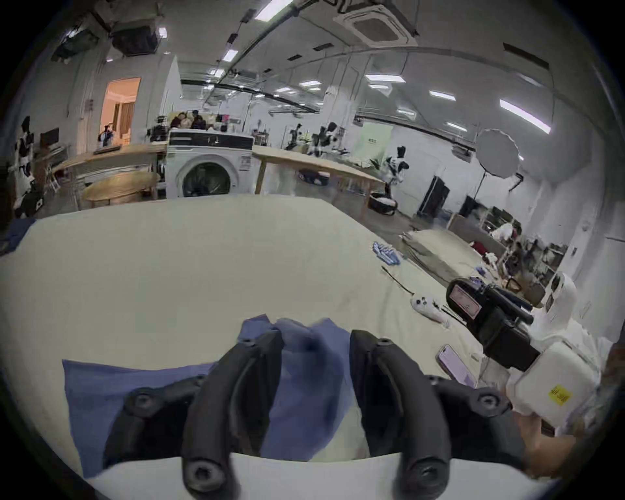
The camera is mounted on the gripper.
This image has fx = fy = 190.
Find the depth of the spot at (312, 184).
4.308m
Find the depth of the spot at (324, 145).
3.839m
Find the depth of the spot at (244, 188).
1.282m
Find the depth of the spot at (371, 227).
2.846m
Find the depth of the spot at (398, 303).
0.499m
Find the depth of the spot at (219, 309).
0.323m
